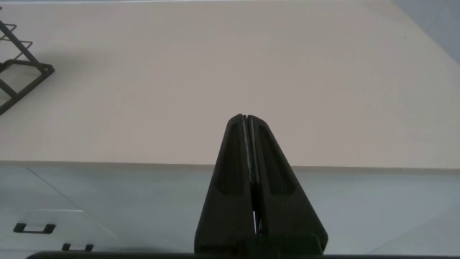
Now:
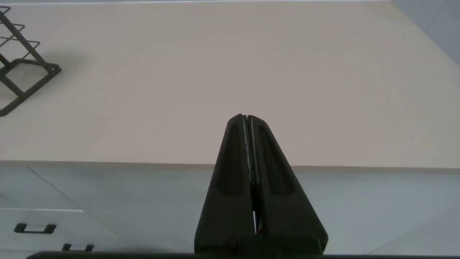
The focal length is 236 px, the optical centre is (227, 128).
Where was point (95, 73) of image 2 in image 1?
[90, 73]
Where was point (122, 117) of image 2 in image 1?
[118, 118]
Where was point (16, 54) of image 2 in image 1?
[8, 54]
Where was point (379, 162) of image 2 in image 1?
[380, 163]
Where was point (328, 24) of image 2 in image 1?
[326, 21]
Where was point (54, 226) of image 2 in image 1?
[54, 226]
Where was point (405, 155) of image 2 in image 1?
[405, 155]
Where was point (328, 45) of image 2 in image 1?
[327, 43]
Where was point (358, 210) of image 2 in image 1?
[358, 210]
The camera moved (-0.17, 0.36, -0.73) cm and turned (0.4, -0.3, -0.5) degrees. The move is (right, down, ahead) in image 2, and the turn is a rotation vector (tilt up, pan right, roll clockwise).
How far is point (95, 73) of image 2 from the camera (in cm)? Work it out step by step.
Same point in image 1: (90, 73)
Lens distortion: small
Without the rotation = (90, 73) rotated by (-0.4, 0.3, 0.5) degrees = (92, 74)
Disparity in x = 92 - 95 = -3 px, too small to triangulate
Depth ≈ 51.2 cm
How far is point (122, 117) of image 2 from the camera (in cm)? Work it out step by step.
Same point in image 1: (118, 118)
Lens distortion: small
Without the rotation = (118, 118) rotated by (-0.4, 0.3, 0.5) degrees = (120, 119)
Disparity in x = 120 - 122 = -2 px, too small to triangulate
Depth ≈ 42.9 cm
